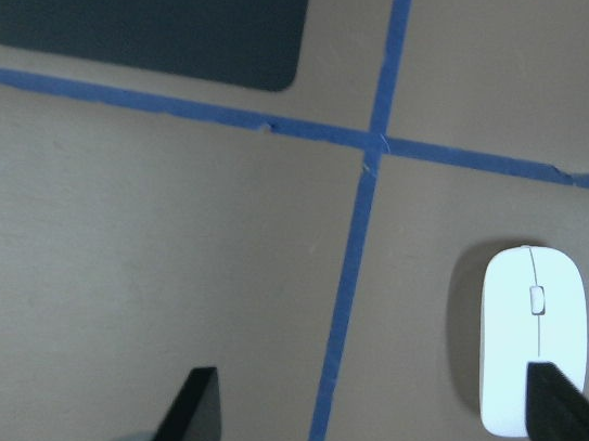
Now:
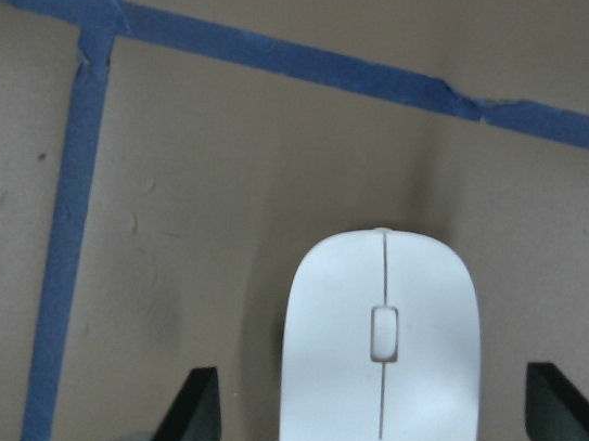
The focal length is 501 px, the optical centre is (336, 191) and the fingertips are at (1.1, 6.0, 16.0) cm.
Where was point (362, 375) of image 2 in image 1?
[527, 321]
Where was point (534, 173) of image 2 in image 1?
out of view
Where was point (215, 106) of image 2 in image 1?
[433, 187]
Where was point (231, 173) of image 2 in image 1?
[441, 221]
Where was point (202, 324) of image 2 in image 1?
[425, 306]
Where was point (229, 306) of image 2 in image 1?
[440, 295]
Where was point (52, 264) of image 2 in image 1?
[344, 277]
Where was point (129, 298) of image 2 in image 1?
[385, 294]
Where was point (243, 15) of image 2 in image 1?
[448, 139]
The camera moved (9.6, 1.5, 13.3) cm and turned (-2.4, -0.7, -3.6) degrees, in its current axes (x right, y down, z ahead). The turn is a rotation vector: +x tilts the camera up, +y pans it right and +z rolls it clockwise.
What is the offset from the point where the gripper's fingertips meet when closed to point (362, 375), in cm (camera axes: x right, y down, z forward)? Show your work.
Match in image 1: (527, 321)
Lens distortion: small
Without the rotation = (527, 321) rotated by (2.4, 0.7, 3.6) degrees = (524, 311)
Shift in x = 524 − 362 = 162 px
Pixels from centre = 524 − 336 = 188 px
Depth = (focal length × move right − pixels from centre × move ahead) ÷ shift = (501 × 9.6 − 188 × 13.3) ÷ 162 = (4809.6 − 2500.4) ÷ 162 = 2309.2 ÷ 162 = 14.3 cm
Right of the camera = (x − centre x) × depth ÷ focal length = (362 − 336) × 14.3 ÷ 501 = 0.7 cm
Down from the camera = (y − centre y) × depth ÷ focal length = (375 − 191) × 14.3 ÷ 501 = 5.3 cm
From the fingertips = (right, down, depth) − fingertips = (0.7, 5.3, 14.3) − (1.1, 6.0, 16.0) = (-0.4, -0.7, -1.7) cm
Would closing now pinch that exact spot? yes
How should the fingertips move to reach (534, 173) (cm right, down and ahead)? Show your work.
Match in image 1: out of view, so can't triangulate
Depth ≈ 15.4 cm
Right of the camera = (x − centre x) × depth ÷ focal length = (534 − 336) × 15.4 ÷ 501 = 6.1 cm
Down from the camera = (y − centre y) × depth ÷ focal length = (173 − 191) × 15.4 ÷ 501 = -0.6 cm
From the fingertips = (right, down, depth) − fingertips = (6.1, -0.6, 15.4) − (1.1, 6.0, 16.0) = (5.0, -6.6, -0.6) cm
Would closing now pinch that exact spot? no
